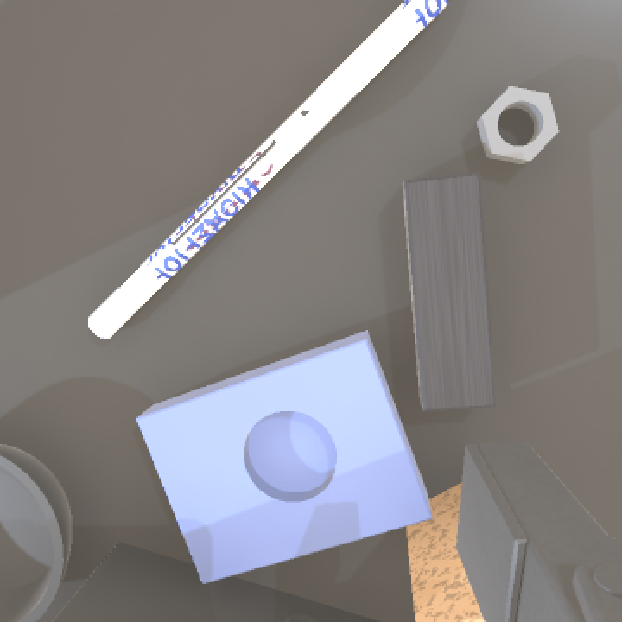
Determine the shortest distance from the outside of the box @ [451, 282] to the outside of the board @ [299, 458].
0.7 cm
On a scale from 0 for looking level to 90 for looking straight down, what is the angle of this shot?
81 deg
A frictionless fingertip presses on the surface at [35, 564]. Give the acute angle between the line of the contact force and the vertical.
0 deg
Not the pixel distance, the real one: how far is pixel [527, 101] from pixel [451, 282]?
4.7 cm
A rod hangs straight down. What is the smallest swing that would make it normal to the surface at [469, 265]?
0 deg
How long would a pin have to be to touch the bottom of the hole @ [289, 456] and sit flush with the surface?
0.6 cm
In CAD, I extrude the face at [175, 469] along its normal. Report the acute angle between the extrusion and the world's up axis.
0 deg
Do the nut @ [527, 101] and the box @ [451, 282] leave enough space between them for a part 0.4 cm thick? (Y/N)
Y
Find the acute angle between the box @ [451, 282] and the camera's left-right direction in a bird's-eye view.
84 deg
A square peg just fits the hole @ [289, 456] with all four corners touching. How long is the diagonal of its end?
2.5 cm
